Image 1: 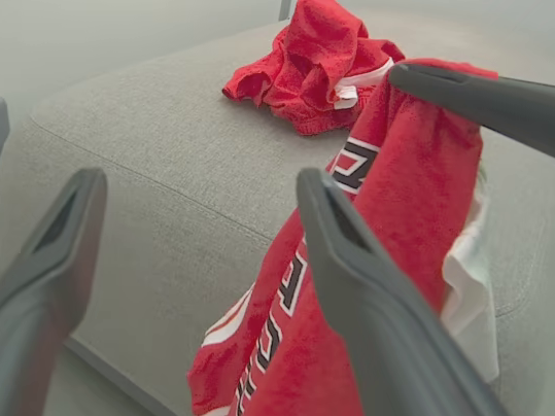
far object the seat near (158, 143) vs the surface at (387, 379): The seat near (158, 143).
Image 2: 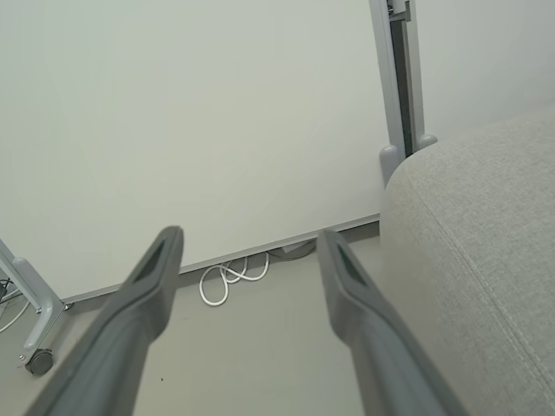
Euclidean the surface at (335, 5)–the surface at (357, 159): 301 mm.
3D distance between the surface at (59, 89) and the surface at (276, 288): 637 mm.
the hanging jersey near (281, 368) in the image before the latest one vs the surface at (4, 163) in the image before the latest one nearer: The hanging jersey near (281, 368) in the image before the latest one.
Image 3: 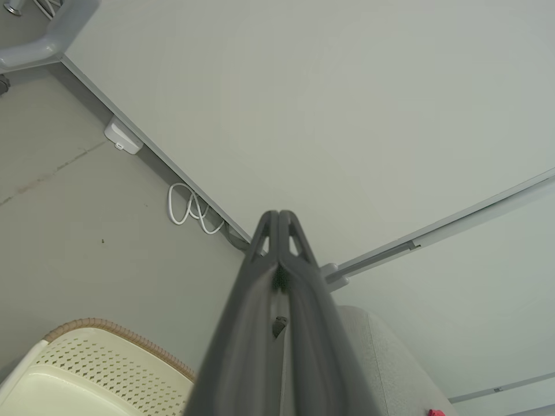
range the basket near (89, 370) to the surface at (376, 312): 963 mm.
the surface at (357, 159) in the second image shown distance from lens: 767 mm.
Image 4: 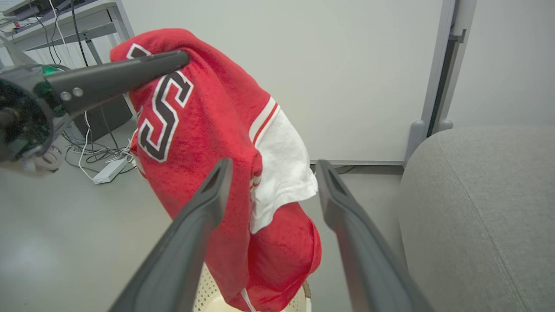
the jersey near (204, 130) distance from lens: 142 mm.
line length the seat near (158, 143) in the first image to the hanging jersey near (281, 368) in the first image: 301 mm.
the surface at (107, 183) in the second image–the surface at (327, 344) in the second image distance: 589 mm.
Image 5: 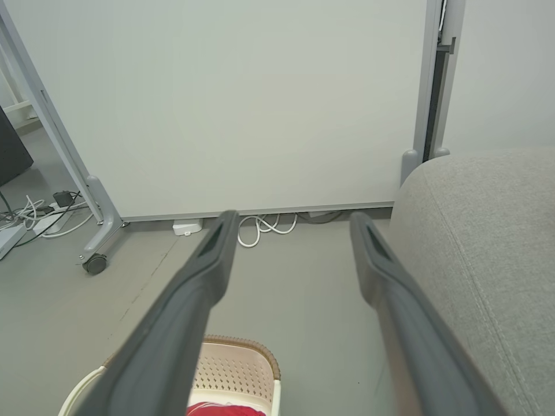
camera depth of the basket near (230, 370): 492 mm.
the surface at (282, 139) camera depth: 763 mm.
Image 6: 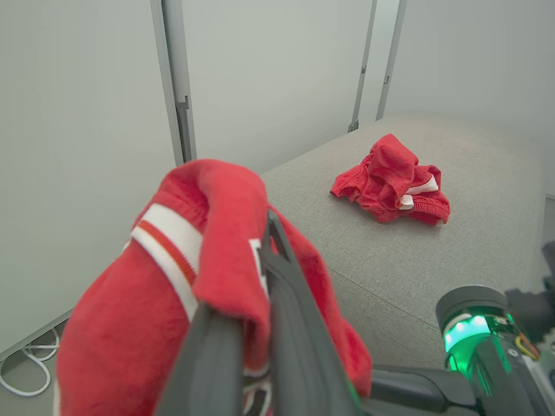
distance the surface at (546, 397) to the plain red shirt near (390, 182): 364 mm.
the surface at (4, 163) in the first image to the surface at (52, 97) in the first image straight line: 95 mm.
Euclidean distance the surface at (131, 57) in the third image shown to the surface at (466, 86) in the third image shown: 767 mm.
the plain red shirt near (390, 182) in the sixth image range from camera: 456 mm.
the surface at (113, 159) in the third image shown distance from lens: 721 mm.
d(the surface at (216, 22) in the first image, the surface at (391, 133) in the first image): 1160 mm.
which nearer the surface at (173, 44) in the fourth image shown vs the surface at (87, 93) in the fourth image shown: The surface at (87, 93) in the fourth image shown.
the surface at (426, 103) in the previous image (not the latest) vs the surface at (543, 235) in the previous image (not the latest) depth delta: 399 mm.
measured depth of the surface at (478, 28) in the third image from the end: 513 mm.
